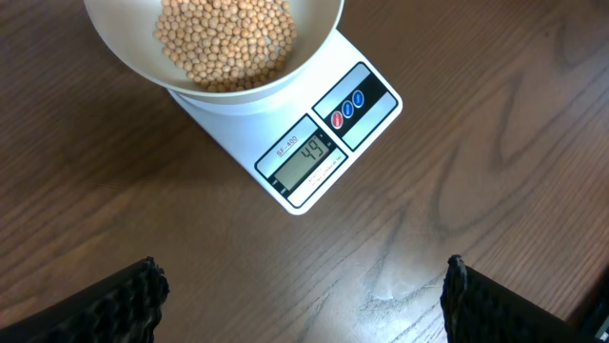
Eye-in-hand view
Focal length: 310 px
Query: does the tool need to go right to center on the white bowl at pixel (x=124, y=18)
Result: No
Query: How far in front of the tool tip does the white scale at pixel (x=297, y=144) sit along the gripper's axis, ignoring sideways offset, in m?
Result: 0.186 m
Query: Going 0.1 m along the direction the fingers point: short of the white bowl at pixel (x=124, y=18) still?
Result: Yes
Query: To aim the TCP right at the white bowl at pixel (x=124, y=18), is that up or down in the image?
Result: Up
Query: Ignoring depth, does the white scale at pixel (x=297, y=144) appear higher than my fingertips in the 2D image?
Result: Yes
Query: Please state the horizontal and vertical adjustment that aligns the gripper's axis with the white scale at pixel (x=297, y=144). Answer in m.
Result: Left: 0.008 m, then down: 0.026 m
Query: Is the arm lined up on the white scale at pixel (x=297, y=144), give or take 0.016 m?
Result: No
